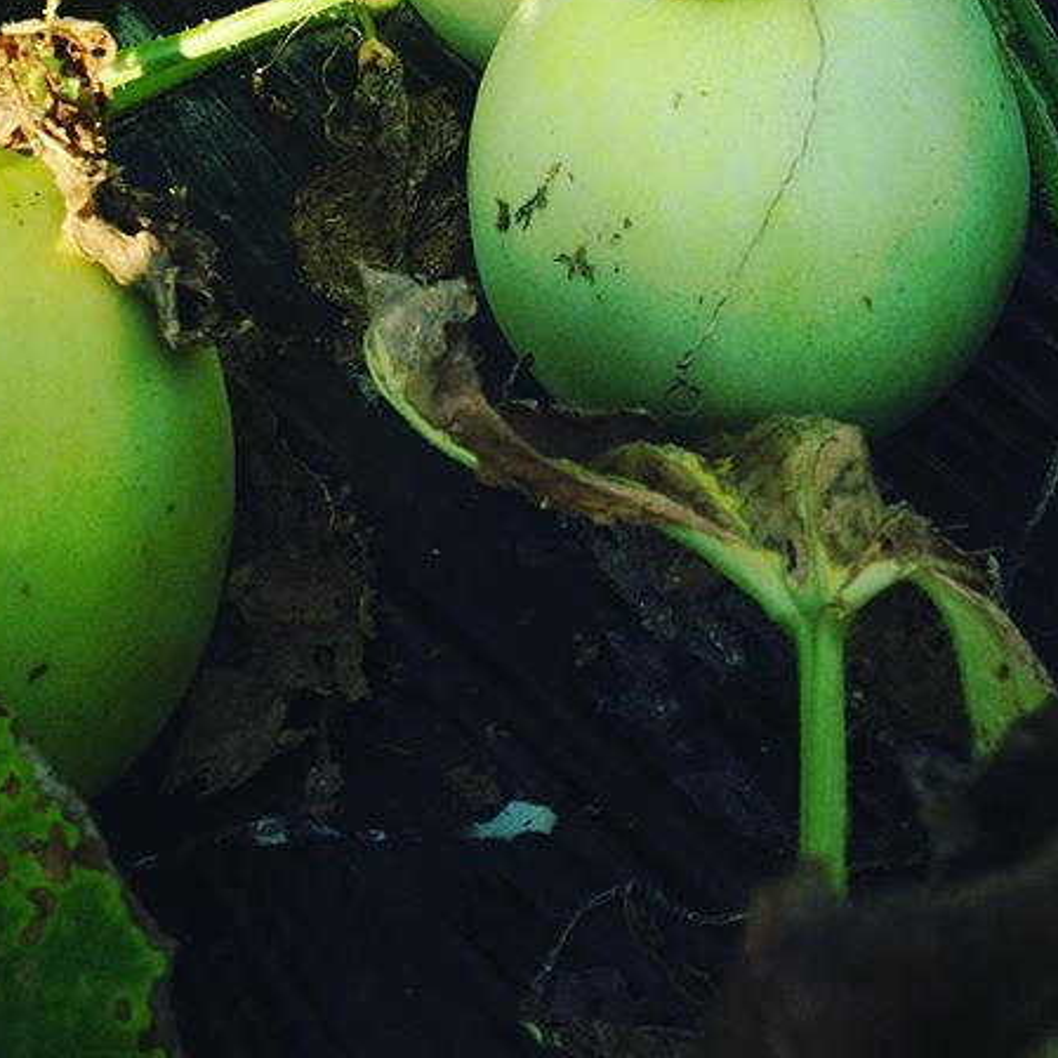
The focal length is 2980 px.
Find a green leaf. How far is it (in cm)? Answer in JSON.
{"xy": [710, 496], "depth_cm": 66.0}
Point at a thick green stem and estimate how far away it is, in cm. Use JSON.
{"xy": [1054, 76], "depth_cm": 78.0}
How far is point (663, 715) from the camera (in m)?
0.742
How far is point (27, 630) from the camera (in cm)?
66.8
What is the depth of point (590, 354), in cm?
74.0
